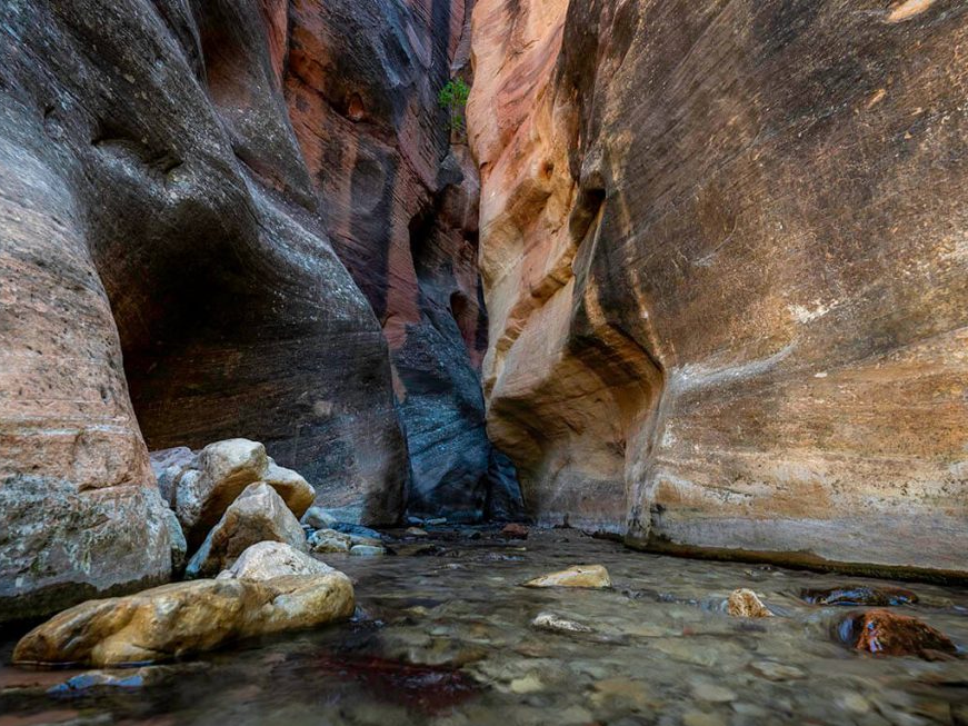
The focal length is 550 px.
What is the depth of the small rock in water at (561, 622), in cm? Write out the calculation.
Edges: (532, 619), (592, 630)
Real size ≈ 24.8 cm
Size in pixels = √((592 − 532)² + (630 − 619)²) = 61 px
Depth = focal length × real size ÷ size in pixels = 550 × 24.8 ÷ 61 = 223.6 cm
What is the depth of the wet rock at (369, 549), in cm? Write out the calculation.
Edges: (350, 549), (385, 552)
Real size ≈ 32.8 cm
Size in pixels = √((385 − 350)² + (552 − 549)²) = 35 px
Depth = focal length × real size ÷ size in pixels = 550 × 32.8 ÷ 35 = 515.4 cm
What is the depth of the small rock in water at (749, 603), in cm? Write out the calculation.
Edges: (726, 609), (772, 612)
Real size ≈ 20.7 cm
Size in pixels = √((772 − 726)² + (612 − 609)²) = 46 px
Depth = focal length × real size ÷ size in pixels = 550 × 20.7 ÷ 46 = 247.5 cm
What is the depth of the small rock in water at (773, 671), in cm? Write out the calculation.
Edges: (749, 665), (802, 678)
Real size ≈ 17.3 cm
Size in pixels = √((802 − 749)² + (678 − 665)²) = 55 px
Depth = focal length × real size ÷ size in pixels = 550 × 17.3 ÷ 55 = 173.0 cm
